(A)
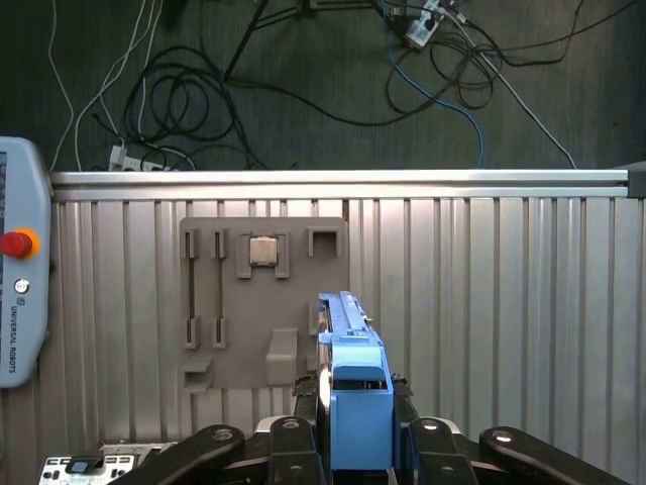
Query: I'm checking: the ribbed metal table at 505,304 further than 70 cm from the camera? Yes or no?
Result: No.
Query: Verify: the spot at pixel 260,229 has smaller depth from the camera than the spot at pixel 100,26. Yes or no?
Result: Yes.
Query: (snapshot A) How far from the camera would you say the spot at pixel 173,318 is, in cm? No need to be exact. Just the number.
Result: 51
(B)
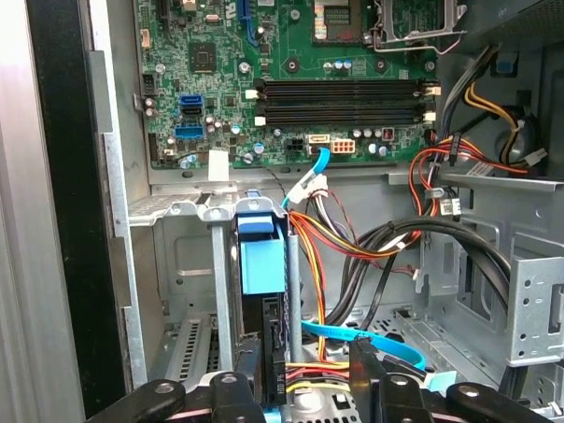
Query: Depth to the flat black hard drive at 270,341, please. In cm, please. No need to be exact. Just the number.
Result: 19
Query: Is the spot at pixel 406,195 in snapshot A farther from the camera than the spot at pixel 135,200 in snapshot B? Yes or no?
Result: Yes.
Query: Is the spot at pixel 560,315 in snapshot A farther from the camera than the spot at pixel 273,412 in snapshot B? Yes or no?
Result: Yes.
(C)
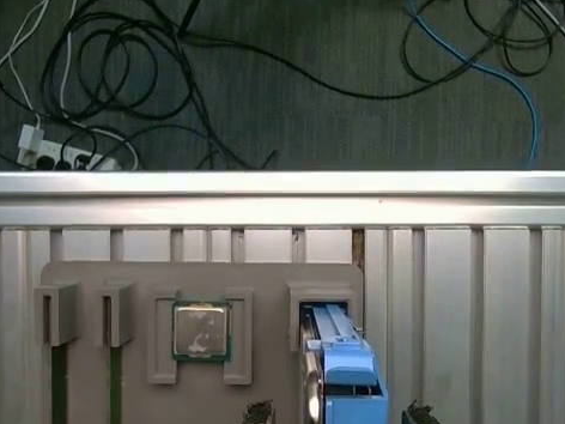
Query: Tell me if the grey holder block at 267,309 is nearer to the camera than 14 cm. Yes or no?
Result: No.
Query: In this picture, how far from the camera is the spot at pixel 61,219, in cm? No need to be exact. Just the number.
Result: 31
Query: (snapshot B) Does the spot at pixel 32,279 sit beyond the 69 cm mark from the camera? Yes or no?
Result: No.
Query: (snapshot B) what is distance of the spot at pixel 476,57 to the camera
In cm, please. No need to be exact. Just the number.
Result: 33
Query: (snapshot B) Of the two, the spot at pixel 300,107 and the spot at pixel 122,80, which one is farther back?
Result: spot at pixel 300,107
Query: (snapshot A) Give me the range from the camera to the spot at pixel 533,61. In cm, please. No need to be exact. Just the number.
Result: 137
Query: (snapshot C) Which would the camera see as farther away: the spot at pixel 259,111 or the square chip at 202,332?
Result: spot at pixel 259,111
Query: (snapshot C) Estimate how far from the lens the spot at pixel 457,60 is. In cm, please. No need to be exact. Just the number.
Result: 115
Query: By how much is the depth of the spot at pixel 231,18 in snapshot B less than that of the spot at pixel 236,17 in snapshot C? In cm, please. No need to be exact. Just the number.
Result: 87
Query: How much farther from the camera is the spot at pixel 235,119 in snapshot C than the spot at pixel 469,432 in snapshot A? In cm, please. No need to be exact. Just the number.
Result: 63
